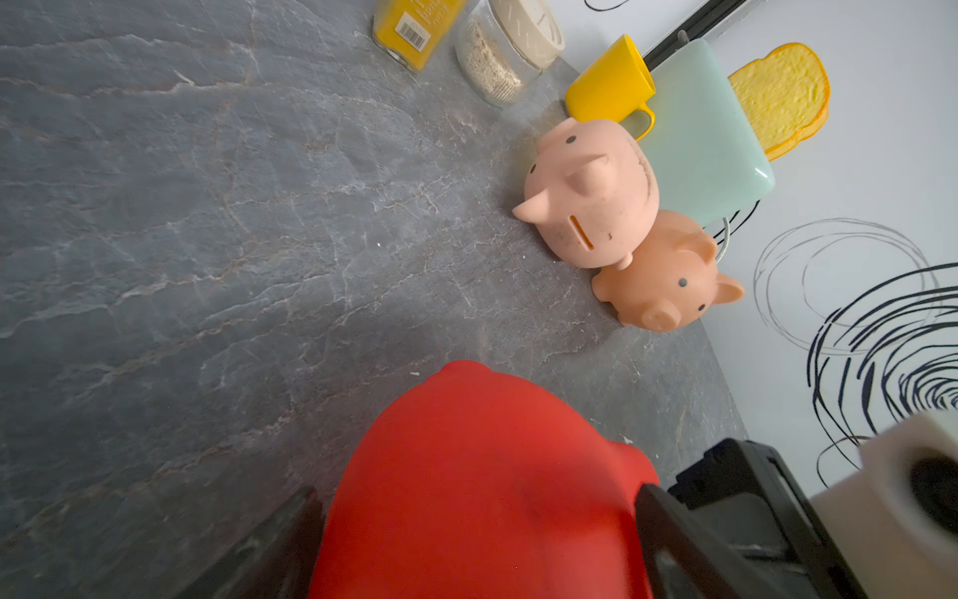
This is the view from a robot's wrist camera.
Operator: Planning a pinch grasp on the peach-tan piggy bank at 590,204: how wide is it?
Robot: roughly 10.5 cm
Operator: Please report the distance between the lens and the beige lid at 527,19.
Robot: roughly 27.2 cm
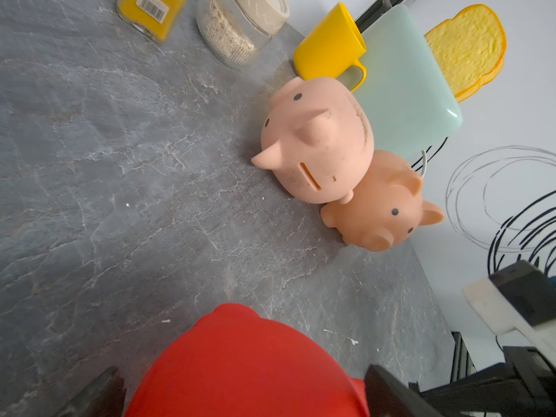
Operator: Planning a pinch grasp on the pale pink piggy bank at 316,154: how wide is it?
Robot: roughly 10.5 cm
Operator: Please report the distance between the lens and the peach-tan piggy bank at 386,211.
Robot: roughly 26.8 cm
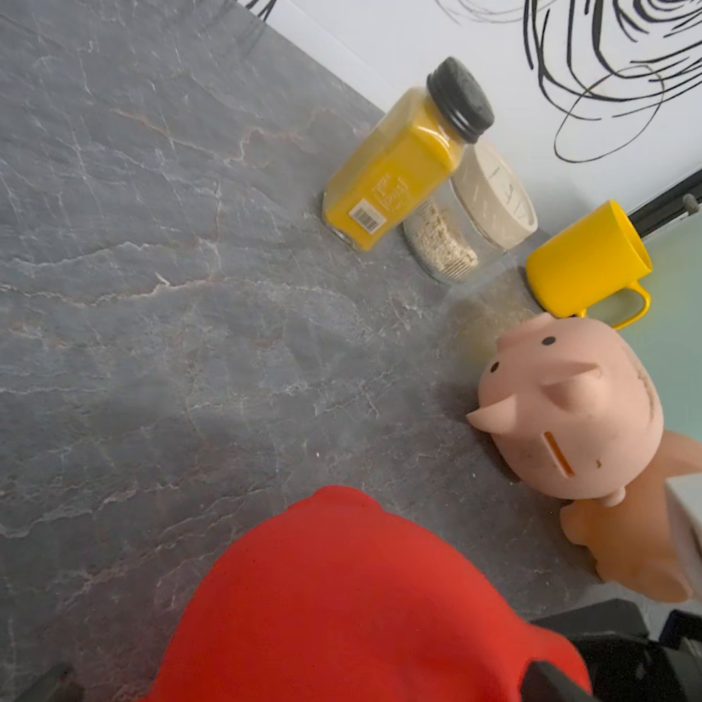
Operator: Please report the distance between the lens and the peach-tan piggy bank at 626,535.
Robot: roughly 32.3 cm
